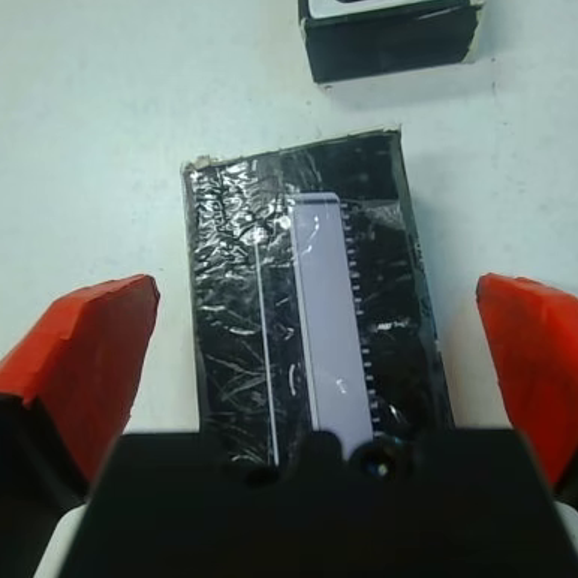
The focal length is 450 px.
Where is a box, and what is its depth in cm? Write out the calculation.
Pixel: (315, 337)
Edge pixels: (194, 322), (425, 281)
Apparent size = √((425 − 194)² + (322 − 281)²) = 235 px
True size ≈ 5.7 cm
Depth = focal length × true size / apparent size = 450 × 5.7 / 235 = 10.9 cm
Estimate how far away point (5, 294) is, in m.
0.159
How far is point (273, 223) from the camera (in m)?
0.112
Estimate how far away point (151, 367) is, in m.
0.140
